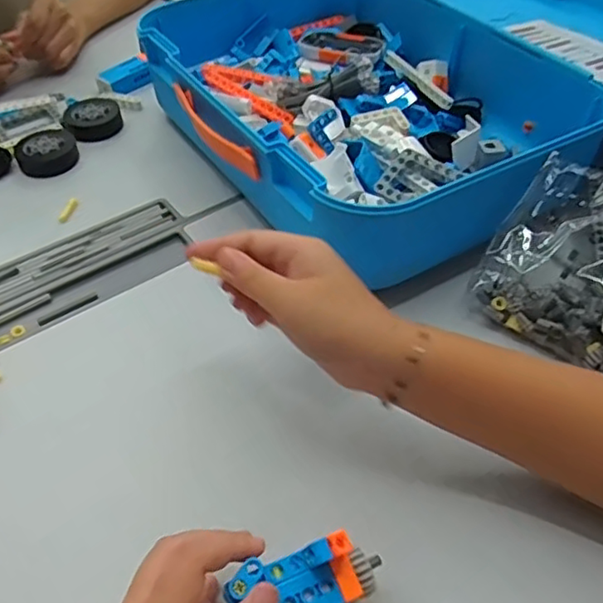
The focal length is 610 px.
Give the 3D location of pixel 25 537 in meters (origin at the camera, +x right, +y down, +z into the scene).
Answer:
(-0.184, 0.158, 0.398)

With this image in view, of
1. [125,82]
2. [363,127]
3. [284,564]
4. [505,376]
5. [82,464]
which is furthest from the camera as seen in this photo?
[125,82]

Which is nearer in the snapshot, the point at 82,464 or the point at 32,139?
the point at 82,464

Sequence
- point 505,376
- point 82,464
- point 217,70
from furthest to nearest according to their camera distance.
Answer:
point 217,70, point 82,464, point 505,376

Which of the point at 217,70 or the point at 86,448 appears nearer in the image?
the point at 86,448

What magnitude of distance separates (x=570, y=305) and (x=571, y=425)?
143mm

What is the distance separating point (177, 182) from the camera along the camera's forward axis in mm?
577

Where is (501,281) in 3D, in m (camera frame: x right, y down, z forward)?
(0.146, -0.015, 0.450)

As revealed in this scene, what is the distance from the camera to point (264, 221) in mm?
536

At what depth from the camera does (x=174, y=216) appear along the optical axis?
1.792ft

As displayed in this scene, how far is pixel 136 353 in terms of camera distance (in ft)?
1.426

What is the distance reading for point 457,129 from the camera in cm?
60.0

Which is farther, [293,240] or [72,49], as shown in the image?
[72,49]

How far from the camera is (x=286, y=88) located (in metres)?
0.577

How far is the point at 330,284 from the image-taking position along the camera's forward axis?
33.1cm

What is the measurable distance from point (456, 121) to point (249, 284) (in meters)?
0.357

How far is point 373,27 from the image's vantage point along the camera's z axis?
2.203ft

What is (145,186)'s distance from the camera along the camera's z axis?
0.574 m

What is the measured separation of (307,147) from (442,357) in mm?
270

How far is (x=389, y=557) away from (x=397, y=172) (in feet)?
1.000

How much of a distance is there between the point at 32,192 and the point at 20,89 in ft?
0.621

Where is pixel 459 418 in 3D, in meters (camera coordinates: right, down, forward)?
(0.088, 0.065, 0.341)

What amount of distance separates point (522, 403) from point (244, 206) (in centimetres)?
31.3
